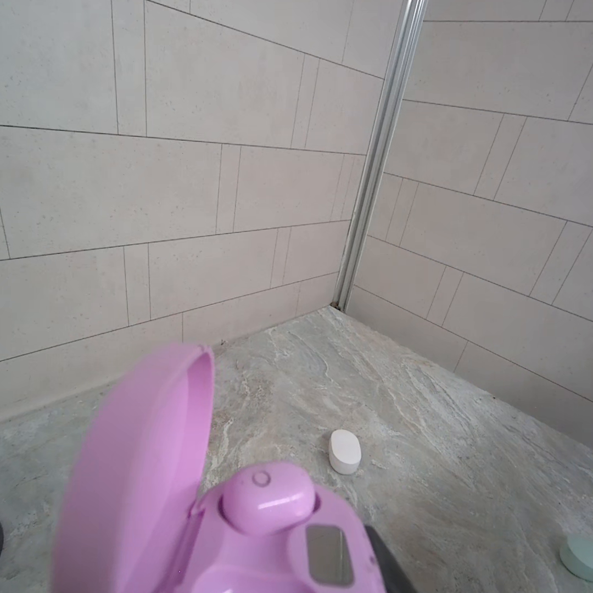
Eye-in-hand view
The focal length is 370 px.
Q1. If the wrist turned the camera away from the lilac charging case at pixel (155, 559), would it be turning right or left?
A1. right

Q2. If the camera turned away from the lilac charging case at pixel (155, 559) by mistake, from which edge of the view would the lilac charging case at pixel (155, 559) leave, right or left?
A2. left

